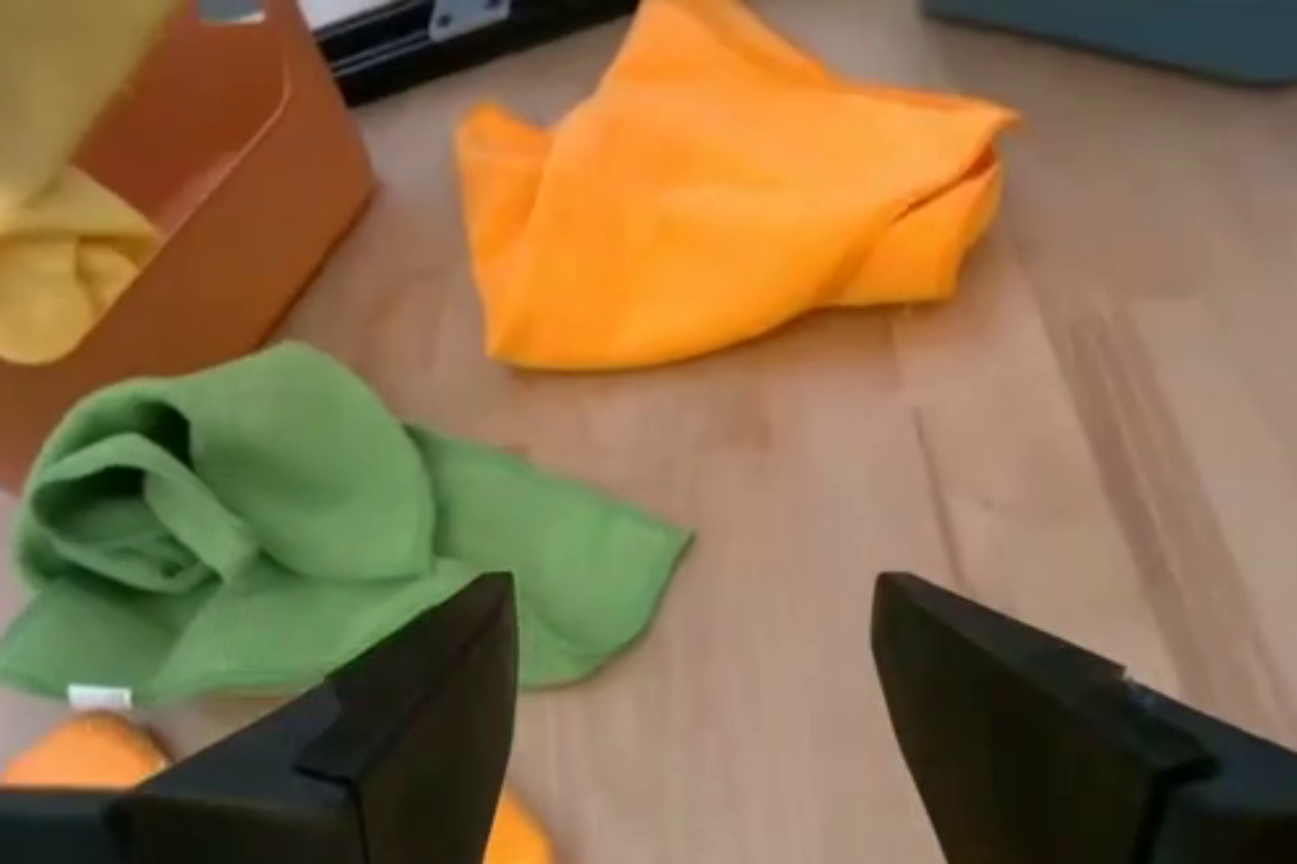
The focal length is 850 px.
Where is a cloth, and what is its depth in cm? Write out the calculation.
Pixel: (752, 191)
Edge pixels: (466, 215), (1011, 119)
Apparent size = √((1011 − 466)² + (215 − 119)²) = 553 px
Physical size ≈ 22.5 cm
Depth = focal length × physical size ÷ apparent size = 850 × 22.5 ÷ 553 = 34.6 cm
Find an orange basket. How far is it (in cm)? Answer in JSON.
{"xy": [241, 92], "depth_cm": 47.0}
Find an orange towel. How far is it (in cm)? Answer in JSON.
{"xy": [97, 755], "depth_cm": 29.7}
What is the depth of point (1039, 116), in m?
0.330
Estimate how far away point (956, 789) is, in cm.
8.6
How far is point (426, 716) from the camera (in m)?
0.071
